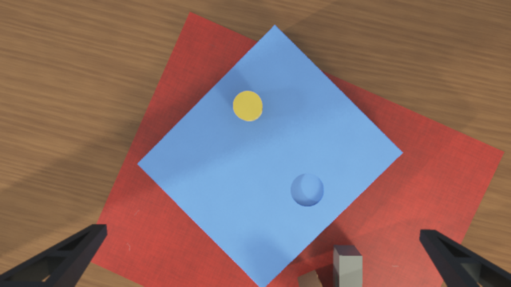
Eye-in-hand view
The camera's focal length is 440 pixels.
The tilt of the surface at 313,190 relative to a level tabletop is 0°.
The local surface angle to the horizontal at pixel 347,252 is 89°.
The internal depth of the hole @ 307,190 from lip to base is 7 millimeters.
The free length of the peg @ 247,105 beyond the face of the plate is 35 millimeters.
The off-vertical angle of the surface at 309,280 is 0°.
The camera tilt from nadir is 2°.
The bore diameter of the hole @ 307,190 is 37 millimeters.
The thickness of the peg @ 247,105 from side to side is 30 millimeters.
